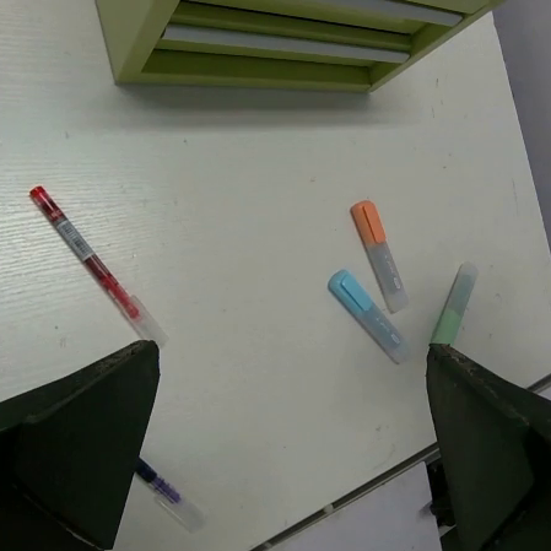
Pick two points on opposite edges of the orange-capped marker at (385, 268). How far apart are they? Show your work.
Actual span ~ 12.0 cm
Edges: (360, 201), (401, 308)
Span in pixels = sqrt((401 - 360)**2 + (308 - 201)**2) = 115 px
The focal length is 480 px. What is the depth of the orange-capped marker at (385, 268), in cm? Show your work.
Depth = focal length * actual span / span in pixels = 480 * 12.0 / 115 = 50.1 cm
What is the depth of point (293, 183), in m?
0.46
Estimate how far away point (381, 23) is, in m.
0.41
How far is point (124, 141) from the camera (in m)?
0.38
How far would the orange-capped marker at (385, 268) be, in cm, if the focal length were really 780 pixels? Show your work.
Depth = focal length * actual span / span in pixels = 780 * 12.0 / 115 = 81.4 cm
